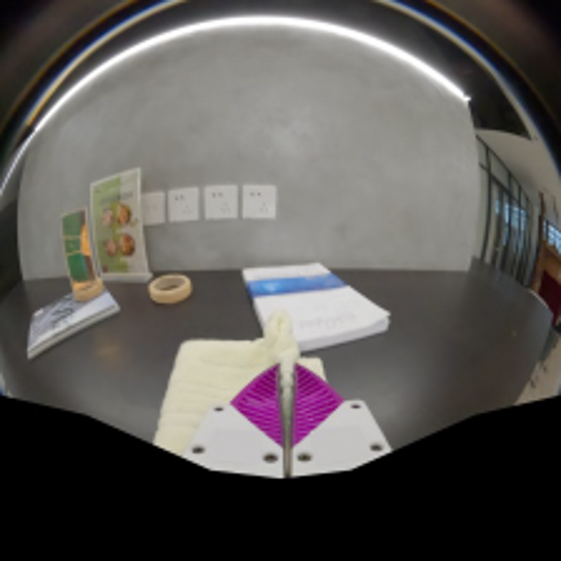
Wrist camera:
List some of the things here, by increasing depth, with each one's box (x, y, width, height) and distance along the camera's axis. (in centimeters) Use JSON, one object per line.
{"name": "white paper stack", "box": [243, 263, 148, 88], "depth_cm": 37.8}
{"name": "beige tape roll", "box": [148, 275, 45, 28], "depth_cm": 46.9}
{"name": "white wall socket", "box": [140, 193, 25, 32], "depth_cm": 49.9}
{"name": "white wall socket", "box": [168, 188, 32, 35], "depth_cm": 51.5}
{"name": "white wall socket", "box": [205, 185, 33, 35], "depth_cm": 52.7}
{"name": "white wall socket", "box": [243, 185, 35, 35], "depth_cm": 54.2}

